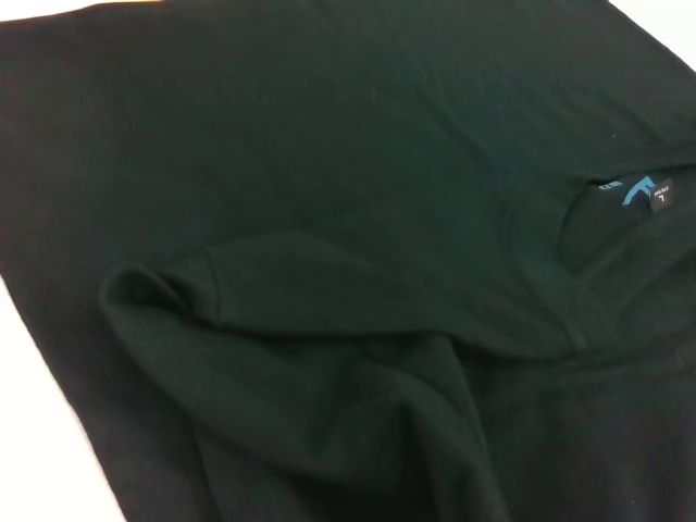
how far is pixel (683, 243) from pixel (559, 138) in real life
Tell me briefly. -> The straight-line distance between pixel (559, 138) and pixel (683, 243) is 94 mm.
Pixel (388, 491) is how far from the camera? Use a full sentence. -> In this image, the depth of pixel (388, 491) is roughly 233 mm.
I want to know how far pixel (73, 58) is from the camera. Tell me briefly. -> The camera's distance to pixel (73, 58) comes out to 339 mm.
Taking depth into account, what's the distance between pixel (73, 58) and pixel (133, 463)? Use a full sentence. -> In the real scene, pixel (73, 58) and pixel (133, 463) are separated by 219 mm, point to point.
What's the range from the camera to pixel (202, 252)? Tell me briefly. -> Measured from the camera, pixel (202, 252) is 276 mm away.
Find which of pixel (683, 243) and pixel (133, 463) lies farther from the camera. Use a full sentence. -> Of pixel (683, 243) and pixel (133, 463), the camera is farther from pixel (683, 243).
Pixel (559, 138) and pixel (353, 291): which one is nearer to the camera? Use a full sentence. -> Between pixel (353, 291) and pixel (559, 138), the nearer to the camera turns out to be pixel (353, 291).
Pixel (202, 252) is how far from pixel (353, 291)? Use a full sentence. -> The vector from pixel (353, 291) to pixel (202, 252) has a length of 66 mm.
